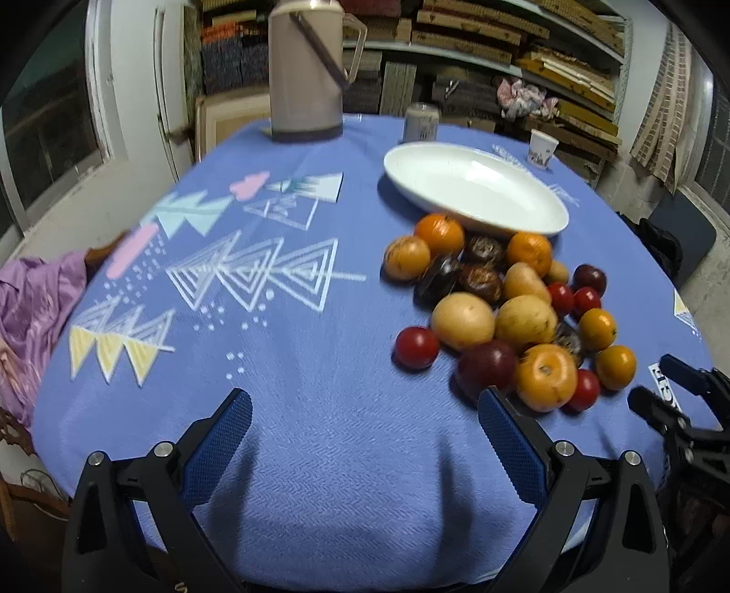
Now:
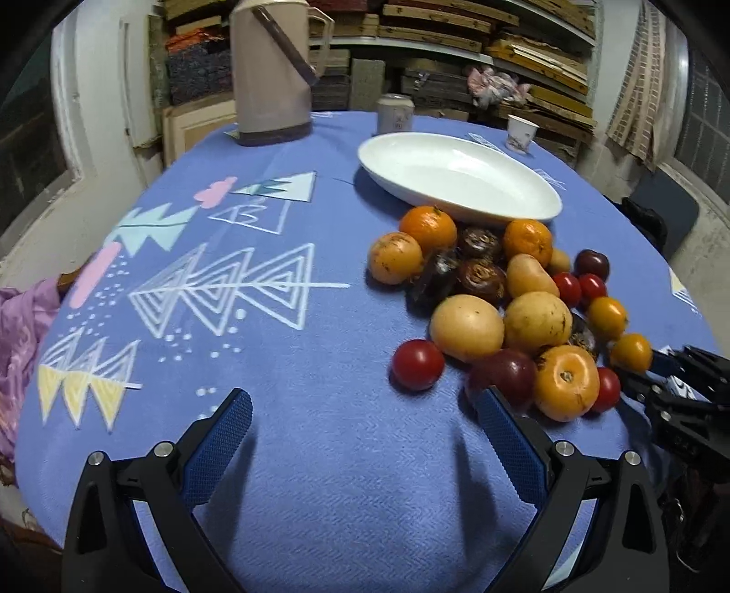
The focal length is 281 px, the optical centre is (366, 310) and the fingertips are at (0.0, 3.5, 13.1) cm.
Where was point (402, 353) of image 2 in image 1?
[404, 337]
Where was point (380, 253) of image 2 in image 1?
[394, 253]
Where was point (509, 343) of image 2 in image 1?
[498, 338]
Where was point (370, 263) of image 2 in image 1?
[385, 261]
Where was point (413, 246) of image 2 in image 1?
[423, 248]
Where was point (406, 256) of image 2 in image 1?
[416, 257]
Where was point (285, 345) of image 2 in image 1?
[306, 323]
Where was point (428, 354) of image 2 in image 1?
[426, 339]
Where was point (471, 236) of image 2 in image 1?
[477, 244]
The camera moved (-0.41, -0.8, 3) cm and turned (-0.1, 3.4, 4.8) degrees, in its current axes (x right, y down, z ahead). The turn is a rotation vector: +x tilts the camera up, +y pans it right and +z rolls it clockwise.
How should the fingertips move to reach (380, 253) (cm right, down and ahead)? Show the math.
In image 1: (394, 253)
Lens distortion: small
With the camera's turn undone = (394, 253) rotated by (0.1, -3.4, -4.8) degrees = (372, 251)
Disparity in x = 372 - 380 = -8 px, too small to triangulate
Estimated depth ≈ 18.1 cm
Right of the camera ≈ 1.0 cm
Down from the camera ≈ -3.8 cm
Offset = (right, down, depth) - fingertips = (1.0, -3.8, 18.1) - (0.0, 3.5, 13.1) = (1.0, -7.3, 5.0) cm
Between the fingers? no
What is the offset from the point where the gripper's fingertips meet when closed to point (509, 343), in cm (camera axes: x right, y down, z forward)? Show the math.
In image 1: (498, 338)
Lens distortion: significant, but it mostly cancels in the depth
With the camera's turn undone = (498, 338) rotated by (0.1, -3.4, -4.8) degrees = (480, 327)
Disparity in x = 480 - 509 = -29 px
Pixels from centre = 480 - 366 = 114 px
Depth = (focal length × move right - pixels from centre × move ahead) / disparity = (281 × (-0.41) - 114 × 3) / (-29) = (-115.21 - 342) / (-29) = -457.21 / (-29) = 15.8 cm
Right of the camera ≈ 8.9 cm
Down from the camera ≈ 2.1 cm
Offset = (right, down, depth) - fingertips = (8.9, 2.1, 15.8) - (0.0, 3.5, 13.1) = (8.9, -1.4, 2.7) cm
Between the fingers? no
